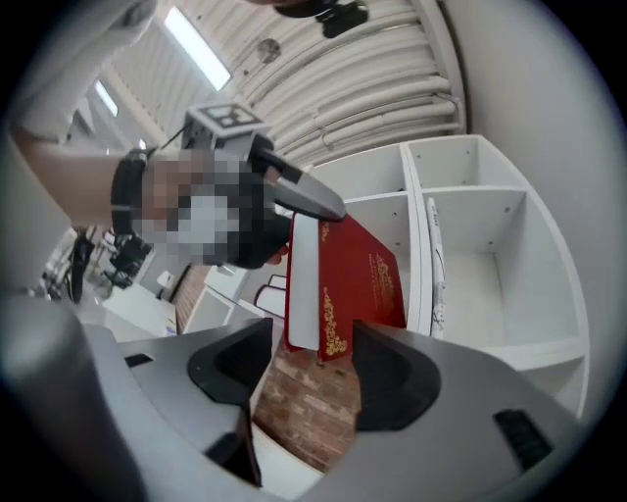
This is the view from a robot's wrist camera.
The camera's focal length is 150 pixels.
> Okay, the point at <433, 255> versus the point at <362, 206>: which one's closer to the camera?
point at <433, 255>
> Which object, the point at <379, 132> or the point at <420, 276>, has more distance to the camera?
point at <379, 132>
> Depth reading at the point at <357, 357> in inches? Leave out the unit.
2.6
